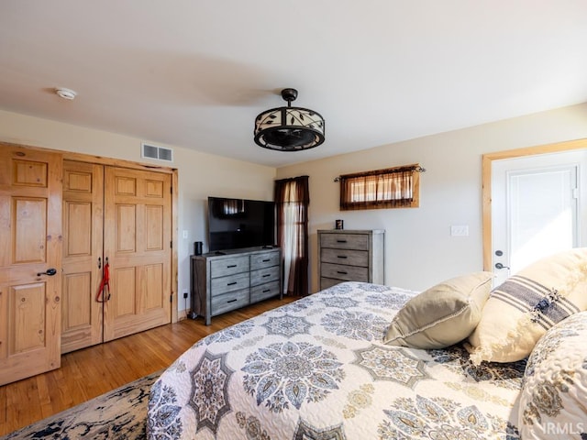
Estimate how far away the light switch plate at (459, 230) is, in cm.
296.1
